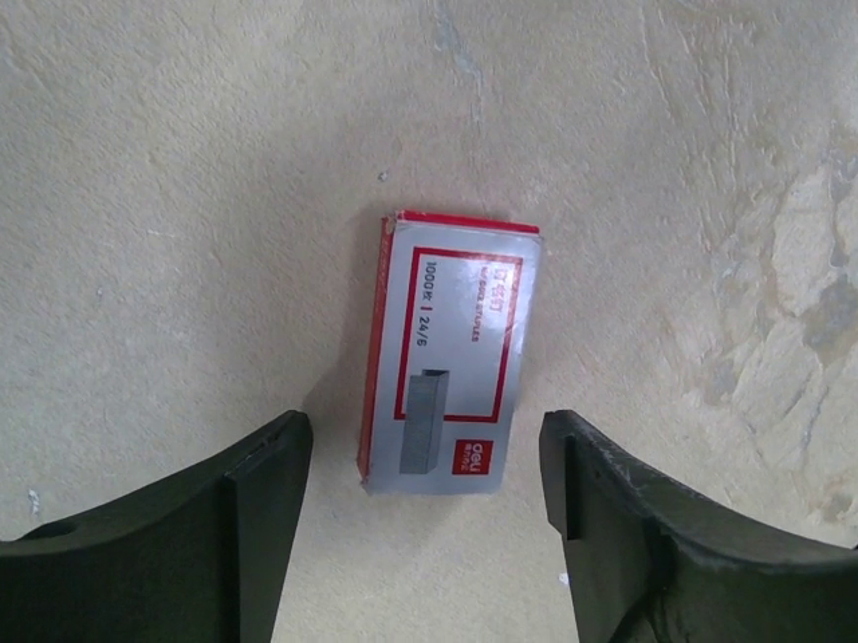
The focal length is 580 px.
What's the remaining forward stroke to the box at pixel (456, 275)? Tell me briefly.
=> Something like 0.7 in.
